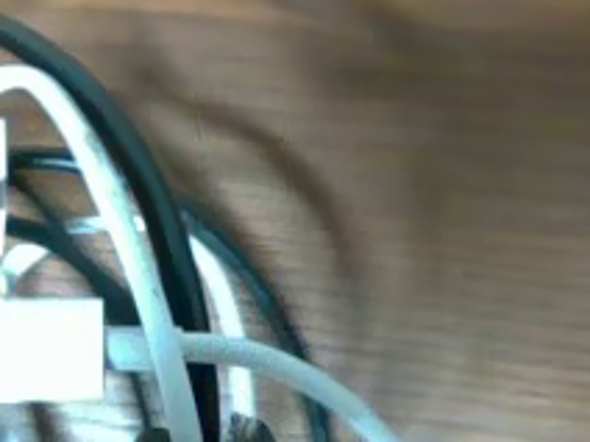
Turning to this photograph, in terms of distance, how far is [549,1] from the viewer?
198 millimetres

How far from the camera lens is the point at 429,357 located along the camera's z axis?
19.5 centimetres

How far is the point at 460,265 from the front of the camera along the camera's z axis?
19.6 cm

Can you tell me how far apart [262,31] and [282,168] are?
3.1 cm

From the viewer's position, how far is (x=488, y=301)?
19.5 centimetres

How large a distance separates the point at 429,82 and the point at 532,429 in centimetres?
7.5

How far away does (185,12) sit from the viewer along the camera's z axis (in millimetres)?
204

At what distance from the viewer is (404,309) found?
0.20 meters

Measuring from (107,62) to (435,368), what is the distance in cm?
9.9

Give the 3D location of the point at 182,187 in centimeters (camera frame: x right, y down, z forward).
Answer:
(-2.6, -0.8, 20.1)

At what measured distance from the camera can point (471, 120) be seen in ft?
0.65

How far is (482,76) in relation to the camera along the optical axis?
0.649 ft

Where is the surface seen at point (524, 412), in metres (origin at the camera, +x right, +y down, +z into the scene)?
(0.046, 0.039, 0.193)

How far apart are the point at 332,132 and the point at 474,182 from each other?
32 millimetres

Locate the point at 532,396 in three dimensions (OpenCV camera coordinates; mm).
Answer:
(48, 36, 193)

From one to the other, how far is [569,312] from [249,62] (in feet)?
0.28

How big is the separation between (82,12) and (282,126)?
5.5 centimetres

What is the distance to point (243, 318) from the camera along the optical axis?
19.8cm
